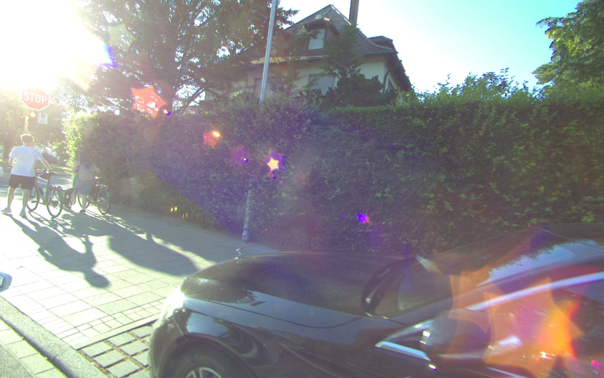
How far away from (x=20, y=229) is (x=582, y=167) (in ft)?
31.2

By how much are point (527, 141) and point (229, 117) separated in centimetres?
575

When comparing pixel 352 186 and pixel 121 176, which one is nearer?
pixel 352 186

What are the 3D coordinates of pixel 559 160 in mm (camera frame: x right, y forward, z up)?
(3373, 4081, 472)

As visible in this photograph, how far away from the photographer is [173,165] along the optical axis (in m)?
8.36

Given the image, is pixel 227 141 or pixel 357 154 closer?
pixel 357 154

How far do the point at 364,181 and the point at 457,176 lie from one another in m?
1.54

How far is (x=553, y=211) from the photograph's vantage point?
409cm

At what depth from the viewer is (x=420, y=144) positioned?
4.99m

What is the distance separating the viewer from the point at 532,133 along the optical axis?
4242 millimetres

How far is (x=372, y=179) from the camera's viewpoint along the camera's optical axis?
5.49 meters

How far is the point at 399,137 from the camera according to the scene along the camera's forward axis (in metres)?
5.24

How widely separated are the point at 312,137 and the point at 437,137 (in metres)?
2.36

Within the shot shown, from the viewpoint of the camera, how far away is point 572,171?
13.2 feet

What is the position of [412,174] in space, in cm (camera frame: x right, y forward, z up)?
(182, 517, 37)

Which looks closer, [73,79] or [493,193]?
[493,193]

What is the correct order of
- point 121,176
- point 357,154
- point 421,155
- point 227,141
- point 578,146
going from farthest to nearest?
point 121,176 > point 227,141 > point 357,154 > point 421,155 > point 578,146

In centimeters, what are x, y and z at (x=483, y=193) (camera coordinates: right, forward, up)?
(266, 459, 5)

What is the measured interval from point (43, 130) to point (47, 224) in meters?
35.9

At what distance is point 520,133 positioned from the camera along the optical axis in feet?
14.1

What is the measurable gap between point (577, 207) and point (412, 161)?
220 centimetres

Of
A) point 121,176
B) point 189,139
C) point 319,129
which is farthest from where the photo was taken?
point 121,176

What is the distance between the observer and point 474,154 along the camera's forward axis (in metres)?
4.60
